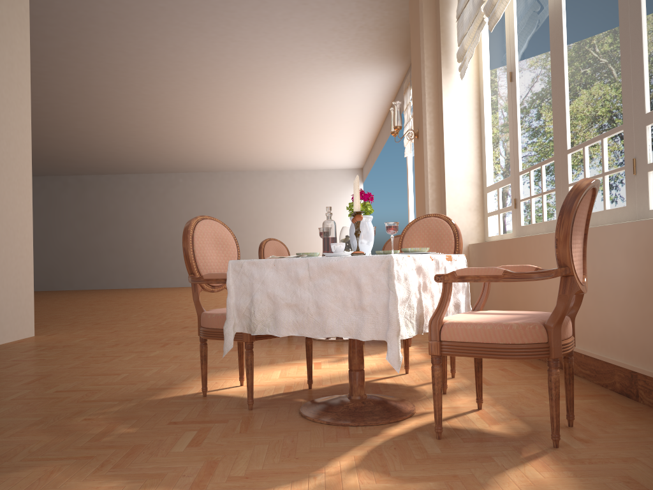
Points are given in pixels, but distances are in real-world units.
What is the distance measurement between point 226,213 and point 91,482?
1841cm

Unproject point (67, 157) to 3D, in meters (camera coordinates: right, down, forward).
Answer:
(-7.63, -2.77, 16.68)

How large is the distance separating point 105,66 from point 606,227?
28.6ft

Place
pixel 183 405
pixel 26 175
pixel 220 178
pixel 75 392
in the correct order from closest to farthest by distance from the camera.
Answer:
pixel 183 405 → pixel 75 392 → pixel 26 175 → pixel 220 178

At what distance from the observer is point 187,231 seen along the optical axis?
2.88m

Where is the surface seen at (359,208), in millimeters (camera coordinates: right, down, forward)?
(129, -171, 2217)

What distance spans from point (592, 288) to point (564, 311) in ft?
3.75

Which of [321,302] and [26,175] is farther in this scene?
[26,175]

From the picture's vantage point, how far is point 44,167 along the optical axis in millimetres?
18106

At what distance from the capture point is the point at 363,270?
6.71 feet

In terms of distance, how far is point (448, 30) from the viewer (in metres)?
5.31

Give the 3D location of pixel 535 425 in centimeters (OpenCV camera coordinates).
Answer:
(81, 68, 221)

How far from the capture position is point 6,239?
5.31 meters

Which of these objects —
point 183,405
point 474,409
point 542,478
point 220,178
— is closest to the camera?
point 542,478

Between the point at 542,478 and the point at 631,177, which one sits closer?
the point at 542,478

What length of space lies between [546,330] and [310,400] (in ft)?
3.82

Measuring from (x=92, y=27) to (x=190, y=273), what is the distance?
20.9 feet

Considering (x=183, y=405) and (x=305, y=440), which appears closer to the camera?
(x=305, y=440)

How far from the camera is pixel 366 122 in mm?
13424

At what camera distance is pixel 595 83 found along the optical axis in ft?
10.3

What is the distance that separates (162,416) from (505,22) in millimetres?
3931

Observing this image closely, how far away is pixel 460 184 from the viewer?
5275 millimetres

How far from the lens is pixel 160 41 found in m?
8.32
